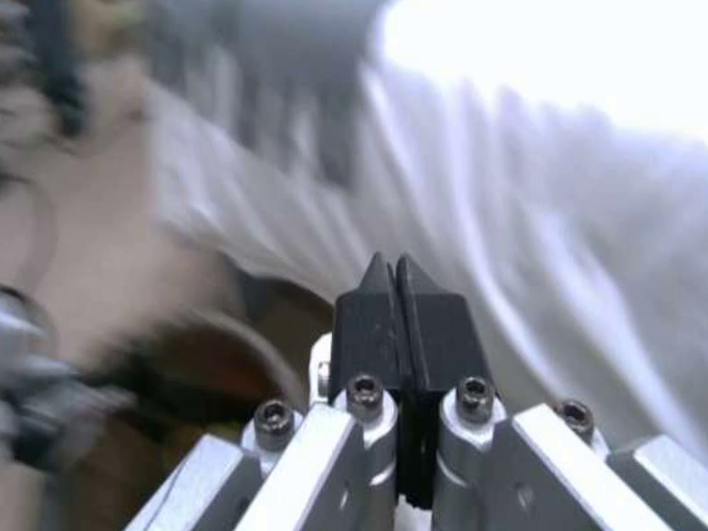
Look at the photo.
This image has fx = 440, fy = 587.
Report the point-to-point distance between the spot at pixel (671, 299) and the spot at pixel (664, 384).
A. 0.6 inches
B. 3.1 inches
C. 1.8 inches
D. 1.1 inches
D.
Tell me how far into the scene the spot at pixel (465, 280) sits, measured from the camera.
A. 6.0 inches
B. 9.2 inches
B.
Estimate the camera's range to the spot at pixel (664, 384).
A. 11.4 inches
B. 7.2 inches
B.
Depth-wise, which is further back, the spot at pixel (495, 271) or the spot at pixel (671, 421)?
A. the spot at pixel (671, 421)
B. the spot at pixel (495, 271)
B.
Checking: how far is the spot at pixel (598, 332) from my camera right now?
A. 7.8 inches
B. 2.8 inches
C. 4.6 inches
A.
